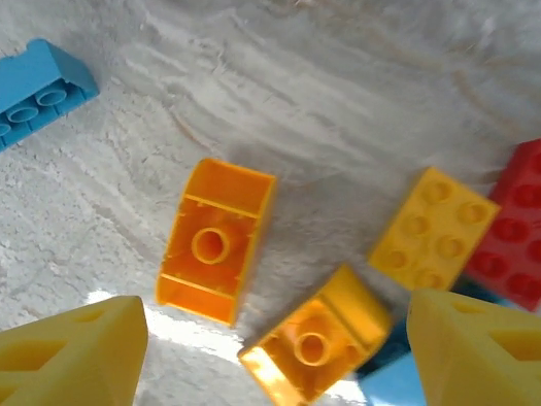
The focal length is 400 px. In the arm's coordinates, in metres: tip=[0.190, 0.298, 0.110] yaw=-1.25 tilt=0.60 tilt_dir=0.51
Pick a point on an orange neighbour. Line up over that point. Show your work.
Orange neighbour: pixel (317, 345)
Going straight down, the gripper lands at: (302, 264)
Error right in the picture ≈ 0.007 m
Error up in the picture ≈ -0.031 m
Picture right, in the arm's axes = (cos(yaw), sin(yaw)) = (cos(-1.25), sin(-1.25)) = (0.315, -0.949)
Picture up, in the arm's axes = (-sin(yaw), cos(yaw)) = (0.949, 0.315)
Move = error right · picture right + error up · picture up = 0.007 · (0.315, -0.949) + (-0.031) · (0.949, 0.315) = (-0.027, -0.016) m
New position = tip + move = (0.190, 0.298) + (-0.027, -0.016) = (0.163, 0.282) m
Length of the move = √((-0.027)² + (-0.016)²) = 0.031 m
Lined up before moving (within 0.02 m)? 0.031 ≥ 0.02, so no
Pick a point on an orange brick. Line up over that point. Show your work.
Orange brick: pixel (214, 239)
Going straight down, the gripper lands at: (302, 264)
Error right in the picture ≈ -0.030 m
Error up in the picture ≈ 0.014 m
Picture right, in the arm's axes = (cos(yaw), sin(yaw)) = (cos(-1.25), sin(-1.25)) = (0.315, -0.949)
Picture up, in the arm's axes = (-sin(yaw), cos(yaw)) = (0.949, 0.315)
Move = error right · picture right + error up · picture up = -0.030 · (0.315, -0.949) + 0.014 · (0.949, 0.315) = (0.004, 0.033) m
New position = tip + move = (0.190, 0.298) + (0.004, 0.033) = (0.194, 0.331) m
Length of the move = √(0.004² + 0.033²) = 0.033 m
Lined up before moving (within 0.02 m)? 0.033 ≥ 0.02, so no
